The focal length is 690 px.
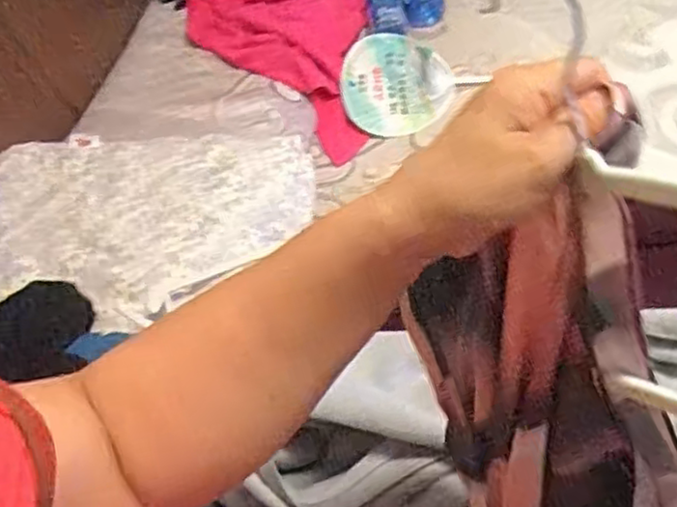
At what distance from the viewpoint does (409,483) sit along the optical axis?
67.8 centimetres

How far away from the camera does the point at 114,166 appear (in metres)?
1.018

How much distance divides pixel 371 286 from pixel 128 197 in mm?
745

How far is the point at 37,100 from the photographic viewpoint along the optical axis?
119.4 centimetres

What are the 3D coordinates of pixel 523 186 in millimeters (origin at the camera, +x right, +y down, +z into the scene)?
(78, -28, 283)

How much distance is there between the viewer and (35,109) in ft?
3.962

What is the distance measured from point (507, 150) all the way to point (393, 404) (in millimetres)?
430

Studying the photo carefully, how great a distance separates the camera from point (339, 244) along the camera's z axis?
306mm

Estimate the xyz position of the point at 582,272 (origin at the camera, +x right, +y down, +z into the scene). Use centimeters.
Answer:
(11.7, 0.9, 32.3)

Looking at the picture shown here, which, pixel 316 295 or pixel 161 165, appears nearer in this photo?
pixel 316 295

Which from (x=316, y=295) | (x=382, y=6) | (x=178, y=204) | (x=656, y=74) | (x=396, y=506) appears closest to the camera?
(x=316, y=295)

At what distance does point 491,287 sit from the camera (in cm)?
35.6

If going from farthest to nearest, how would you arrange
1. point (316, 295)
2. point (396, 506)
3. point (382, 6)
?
point (382, 6), point (396, 506), point (316, 295)

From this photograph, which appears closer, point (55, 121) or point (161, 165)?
point (161, 165)

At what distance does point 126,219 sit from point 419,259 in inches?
28.84

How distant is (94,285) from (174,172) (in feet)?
0.642

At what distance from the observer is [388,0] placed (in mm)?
1334

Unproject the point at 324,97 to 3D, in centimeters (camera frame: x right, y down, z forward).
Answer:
(-2.5, -28.0, 122.0)

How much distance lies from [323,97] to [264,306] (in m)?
0.952

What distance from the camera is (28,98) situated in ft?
3.901

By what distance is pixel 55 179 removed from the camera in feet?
3.332

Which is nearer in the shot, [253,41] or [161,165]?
[161,165]

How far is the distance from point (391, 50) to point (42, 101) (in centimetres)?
62.2
